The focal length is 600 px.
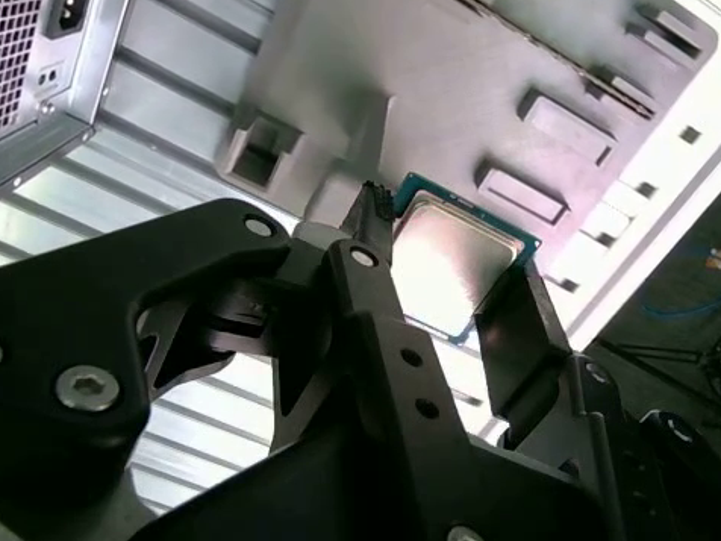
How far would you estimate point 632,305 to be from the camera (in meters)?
1.380

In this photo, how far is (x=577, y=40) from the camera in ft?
1.055

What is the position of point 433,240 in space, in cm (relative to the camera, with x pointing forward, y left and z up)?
(14.8, -1.8, 0.7)

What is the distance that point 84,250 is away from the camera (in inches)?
3.44

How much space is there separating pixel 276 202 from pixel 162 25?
115mm

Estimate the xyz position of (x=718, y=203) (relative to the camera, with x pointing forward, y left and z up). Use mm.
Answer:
(1241, -771, 144)

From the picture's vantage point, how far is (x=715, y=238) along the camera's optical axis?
50.43 inches

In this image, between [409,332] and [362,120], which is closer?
[409,332]

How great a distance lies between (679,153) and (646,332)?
1193 mm

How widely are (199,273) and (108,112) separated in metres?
0.312

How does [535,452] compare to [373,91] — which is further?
[373,91]

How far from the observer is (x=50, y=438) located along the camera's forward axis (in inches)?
2.48

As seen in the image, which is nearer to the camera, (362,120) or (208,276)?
(208,276)

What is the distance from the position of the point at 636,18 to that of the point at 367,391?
31.2 centimetres

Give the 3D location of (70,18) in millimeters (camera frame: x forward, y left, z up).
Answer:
(305, 141, 122)

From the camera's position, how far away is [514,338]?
147 mm

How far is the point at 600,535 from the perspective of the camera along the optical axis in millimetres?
79

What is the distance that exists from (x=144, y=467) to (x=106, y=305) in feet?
1.596

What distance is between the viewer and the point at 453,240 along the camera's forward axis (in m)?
0.147

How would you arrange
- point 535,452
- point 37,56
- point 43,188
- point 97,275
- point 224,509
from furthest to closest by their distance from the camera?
point 43,188 → point 37,56 → point 535,452 → point 97,275 → point 224,509

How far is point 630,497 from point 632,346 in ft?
4.692

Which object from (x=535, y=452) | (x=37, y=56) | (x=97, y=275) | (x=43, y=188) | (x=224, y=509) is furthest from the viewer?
(x=43, y=188)

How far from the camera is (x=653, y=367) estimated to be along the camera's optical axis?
4.380 feet
